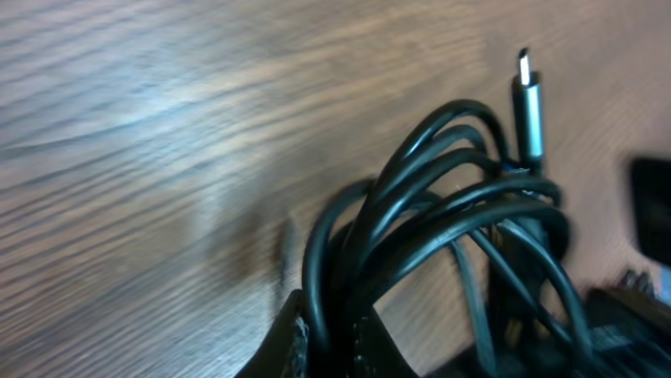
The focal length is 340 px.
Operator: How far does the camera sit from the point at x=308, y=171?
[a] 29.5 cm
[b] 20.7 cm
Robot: [b]
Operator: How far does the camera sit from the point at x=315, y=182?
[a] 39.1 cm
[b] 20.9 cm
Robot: [b]
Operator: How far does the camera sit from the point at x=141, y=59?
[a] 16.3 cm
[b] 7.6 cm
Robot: [a]
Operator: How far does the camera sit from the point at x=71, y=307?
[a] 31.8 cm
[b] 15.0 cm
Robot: [b]
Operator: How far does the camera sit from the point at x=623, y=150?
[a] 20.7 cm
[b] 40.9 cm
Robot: [b]
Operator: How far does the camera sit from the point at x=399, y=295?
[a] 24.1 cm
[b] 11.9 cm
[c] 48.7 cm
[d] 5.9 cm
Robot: [a]
